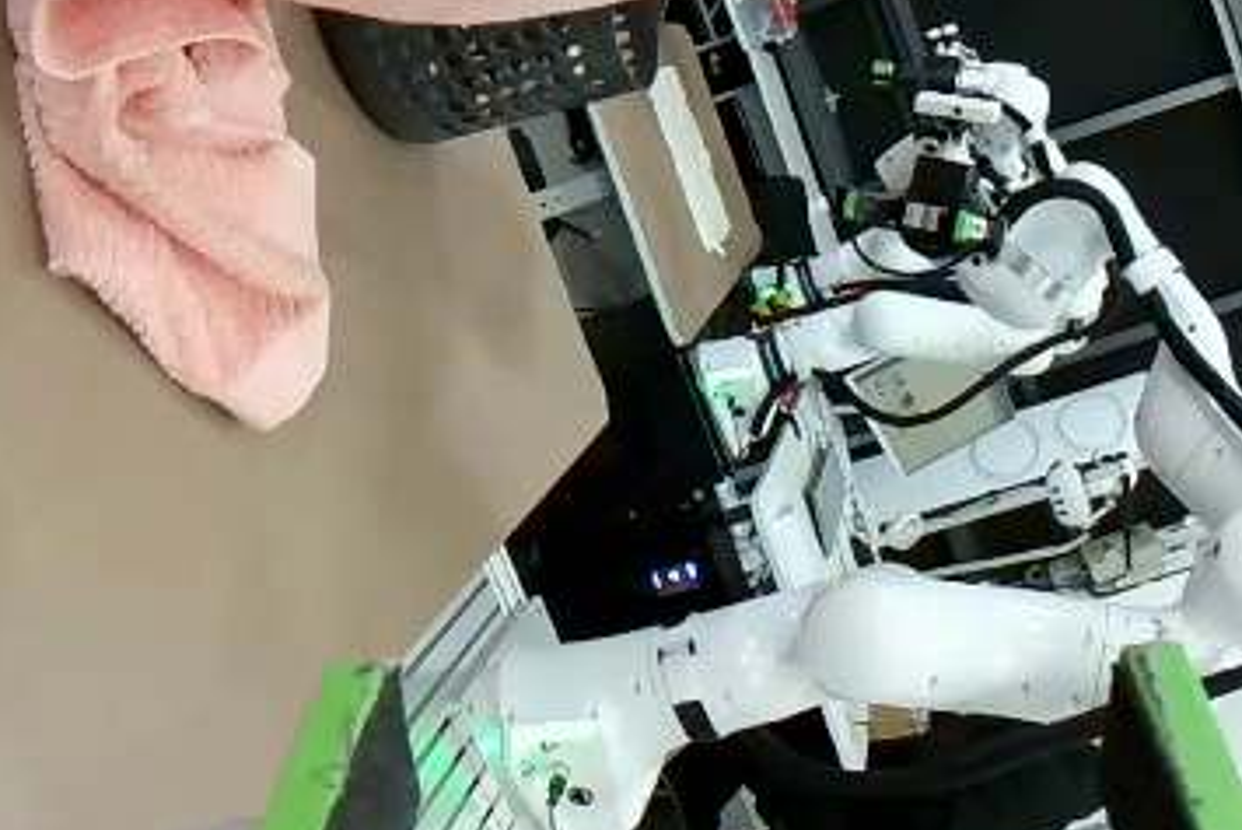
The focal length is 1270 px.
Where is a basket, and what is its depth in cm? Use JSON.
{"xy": [425, 82], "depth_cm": 88.3}
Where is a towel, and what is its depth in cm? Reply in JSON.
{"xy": [166, 166], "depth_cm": 55.5}
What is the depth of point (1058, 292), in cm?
114.3
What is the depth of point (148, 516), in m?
0.534
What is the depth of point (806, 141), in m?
4.322
